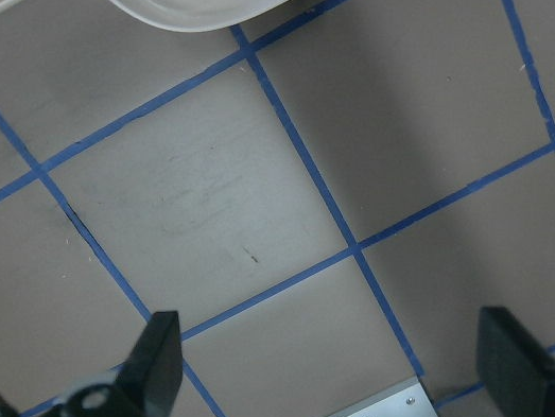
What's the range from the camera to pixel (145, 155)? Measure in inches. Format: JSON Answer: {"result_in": 19.5}
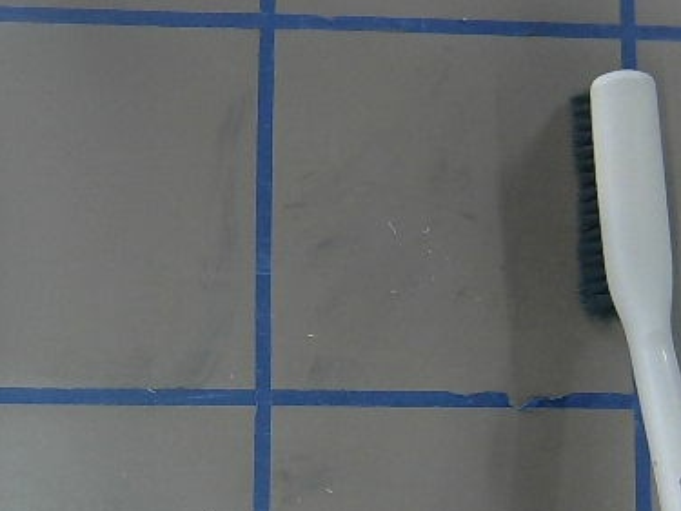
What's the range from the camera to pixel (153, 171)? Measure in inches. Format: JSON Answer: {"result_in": 20.4}
